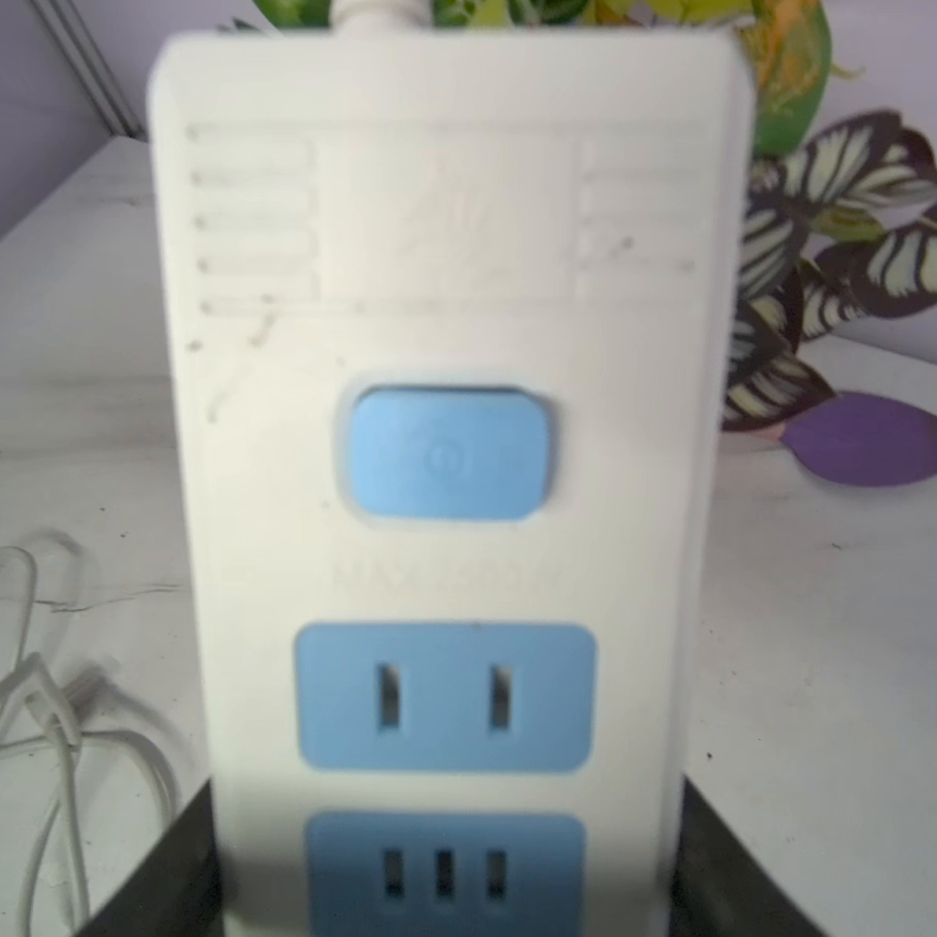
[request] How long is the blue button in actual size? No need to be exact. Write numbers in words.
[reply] two centimetres
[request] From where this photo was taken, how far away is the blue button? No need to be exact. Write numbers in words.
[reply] six centimetres
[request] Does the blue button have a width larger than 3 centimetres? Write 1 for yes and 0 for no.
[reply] 0
